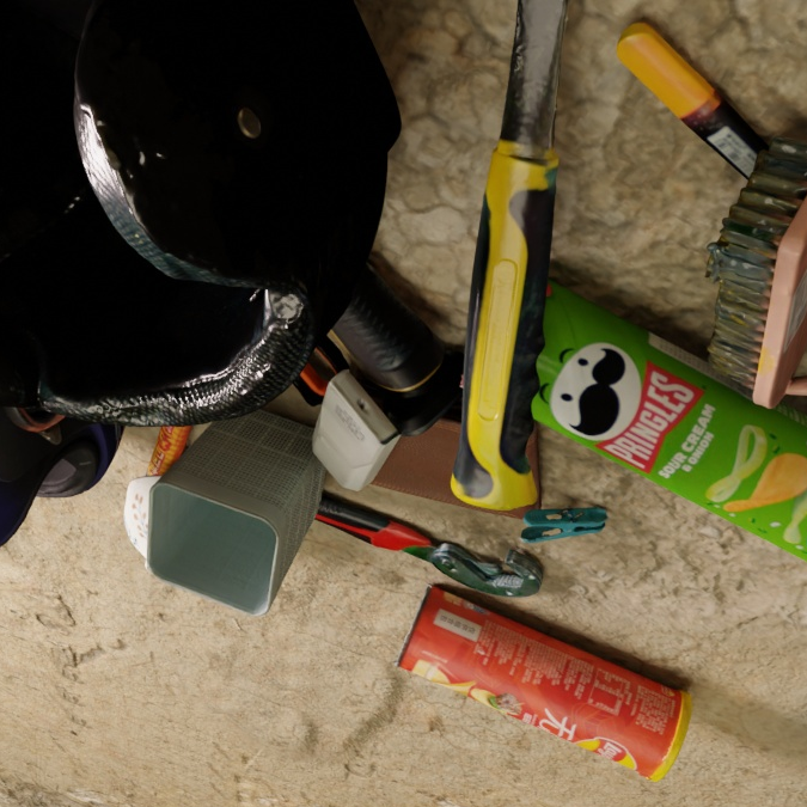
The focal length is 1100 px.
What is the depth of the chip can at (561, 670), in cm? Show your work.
Edges: (412, 625), (682, 742)
Physical span across the view ≈ 22.3 cm
Span in the image = √((682 − 412)² + (742 − 625)²) = 294 px
Depth = focal length × physical span / span in the image = 1100 × 22.3 / 294 = 83.4 cm
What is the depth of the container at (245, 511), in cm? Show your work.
Edges: (270, 412), (200, 594)
Physical span across the view ≈ 13.2 cm
Span in the image = √((270 − 200)² + (594 − 412)²) = 195 px
Depth = focal length × physical span / span in the image = 1100 × 13.2 / 195 = 74.5 cm
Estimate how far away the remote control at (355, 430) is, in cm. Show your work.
Edges: (324, 392), (383, 465)
Physical span across the view ≈ 5.6 cm
Span in the image = √((383 − 324)² + (465 − 392)²) = 94 px
Depth = focal length × physical span / span in the image = 1100 × 5.6 / 94 = 65.5 cm
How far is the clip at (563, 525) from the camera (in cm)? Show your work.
Edges: (523, 522), (607, 519)
Physical span across the view ≈ 5.4 cm
Span in the image = √((607 − 523)² + (522 − 519)²) = 84 px
Depth = focal length × physical span / span in the image = 1100 × 5.4 / 84 = 70.7 cm
